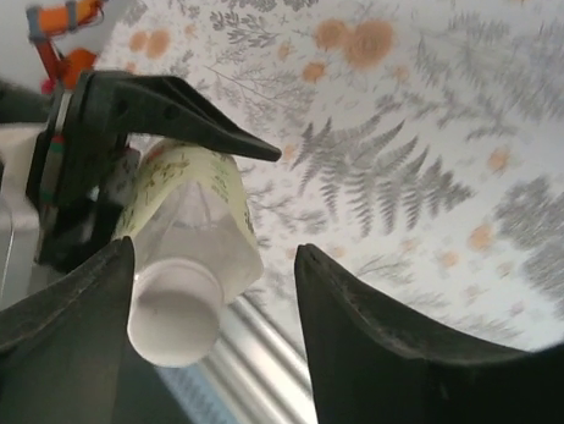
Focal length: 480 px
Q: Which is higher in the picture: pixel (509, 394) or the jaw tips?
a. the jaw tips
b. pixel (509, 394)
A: a
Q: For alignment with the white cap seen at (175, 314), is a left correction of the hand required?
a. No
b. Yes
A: b
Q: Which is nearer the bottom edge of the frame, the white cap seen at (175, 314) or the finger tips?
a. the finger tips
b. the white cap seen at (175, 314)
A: b
